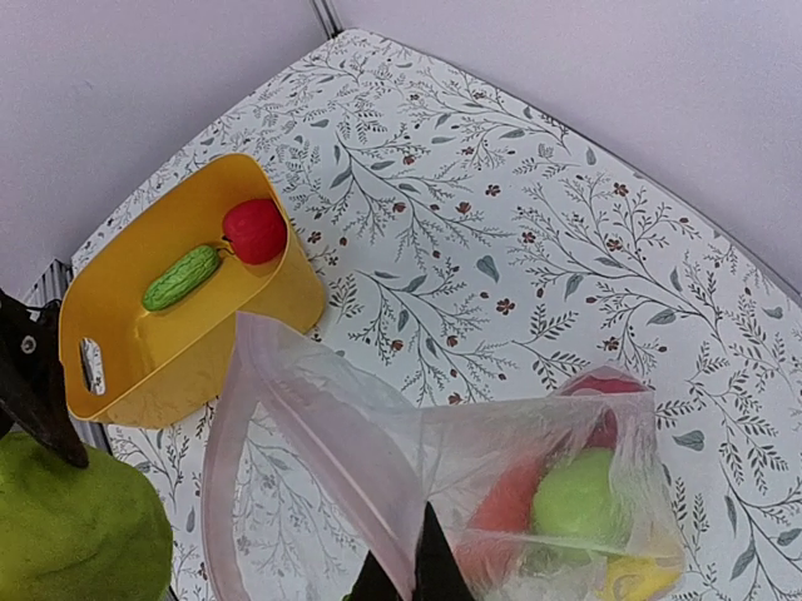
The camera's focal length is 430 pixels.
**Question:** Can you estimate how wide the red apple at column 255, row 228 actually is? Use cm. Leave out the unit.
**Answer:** 6.4

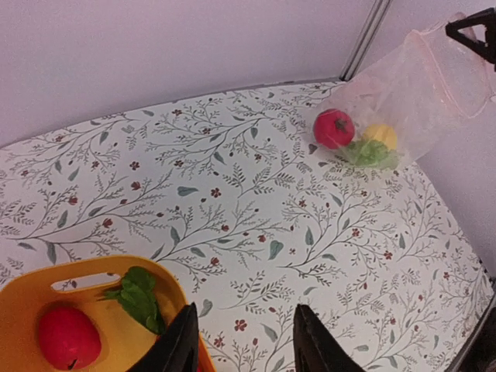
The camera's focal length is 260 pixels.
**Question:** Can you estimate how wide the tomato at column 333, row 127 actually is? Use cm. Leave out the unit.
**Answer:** 7.6

